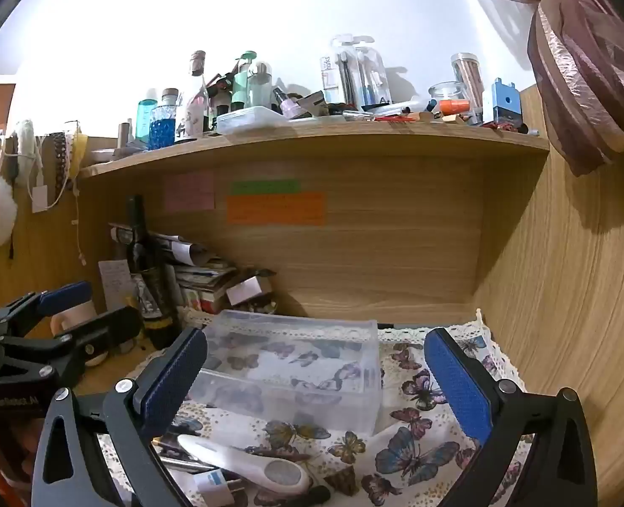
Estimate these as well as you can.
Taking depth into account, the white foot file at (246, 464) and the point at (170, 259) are 39 centimetres apart.
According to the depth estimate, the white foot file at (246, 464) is 18 centimetres from the camera.
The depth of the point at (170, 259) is 45 centimetres.
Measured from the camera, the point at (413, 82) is 41 centimetres away.
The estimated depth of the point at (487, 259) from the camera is 41 centimetres.
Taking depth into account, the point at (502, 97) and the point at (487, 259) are 29 centimetres apart.
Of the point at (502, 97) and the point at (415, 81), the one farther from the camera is the point at (415, 81).
